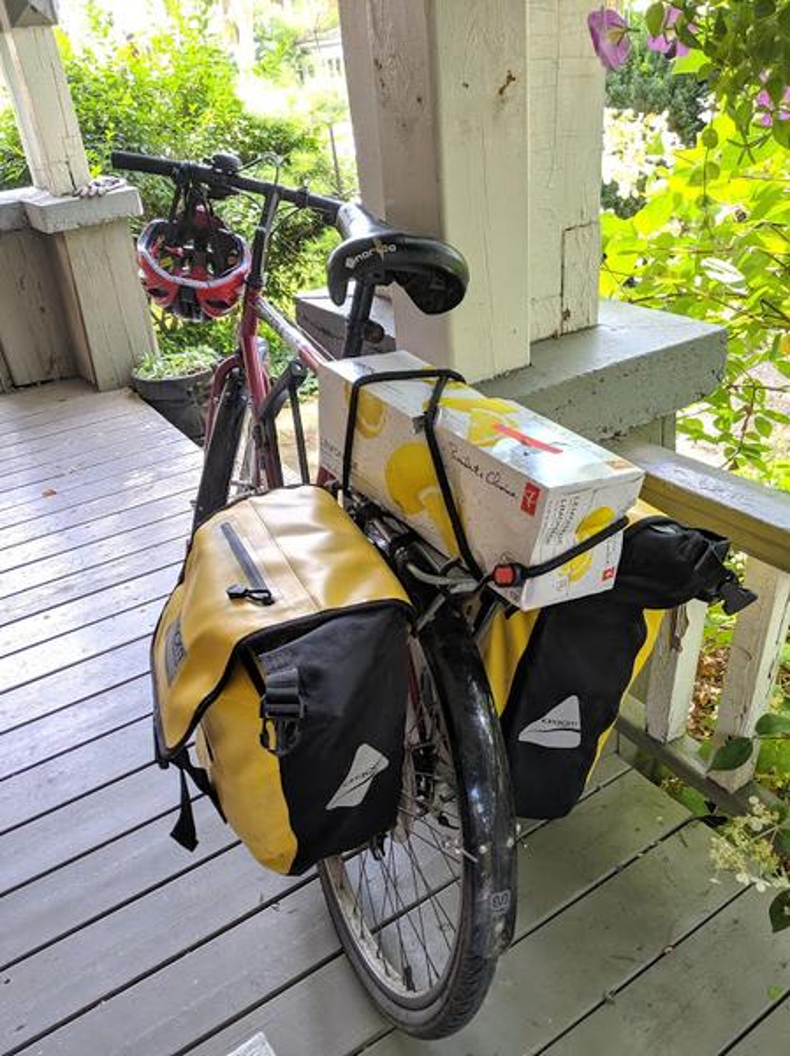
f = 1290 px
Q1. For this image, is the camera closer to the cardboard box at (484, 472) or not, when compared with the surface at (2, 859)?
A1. Yes.

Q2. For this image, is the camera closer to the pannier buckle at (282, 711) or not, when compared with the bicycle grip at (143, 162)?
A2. Yes.

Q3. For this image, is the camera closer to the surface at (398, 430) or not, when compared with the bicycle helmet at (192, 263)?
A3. Yes.

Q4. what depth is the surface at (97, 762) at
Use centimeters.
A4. Somewhere near 193.8 centimeters.

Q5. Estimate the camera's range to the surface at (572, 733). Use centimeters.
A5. It's about 141.7 centimeters away.

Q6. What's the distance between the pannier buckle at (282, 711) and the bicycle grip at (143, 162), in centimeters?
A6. Roughly 107.8 centimeters.

